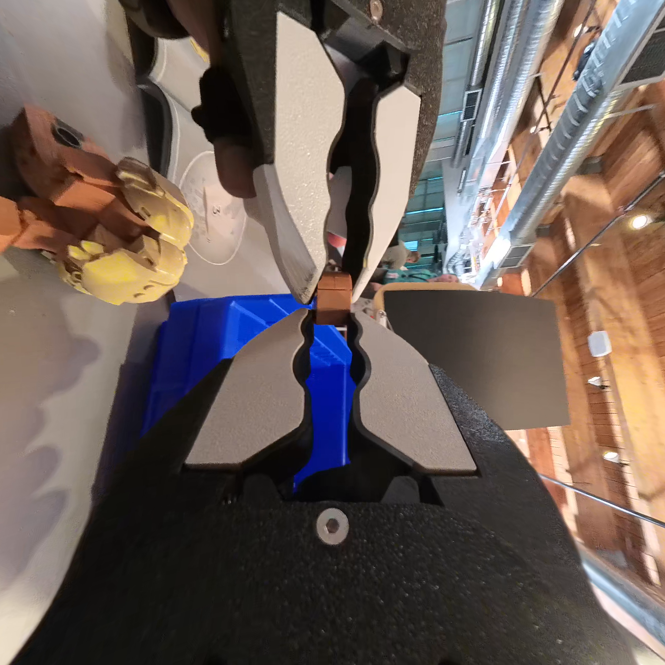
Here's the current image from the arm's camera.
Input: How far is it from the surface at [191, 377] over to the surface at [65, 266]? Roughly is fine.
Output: Around 9 centimetres.
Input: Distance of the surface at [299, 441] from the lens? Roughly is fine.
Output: Around 7 centimetres.
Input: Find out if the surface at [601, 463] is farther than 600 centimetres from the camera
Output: No.
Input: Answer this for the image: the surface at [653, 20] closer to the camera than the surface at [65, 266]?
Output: No.
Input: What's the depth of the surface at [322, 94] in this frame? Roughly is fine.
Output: Around 10 centimetres.
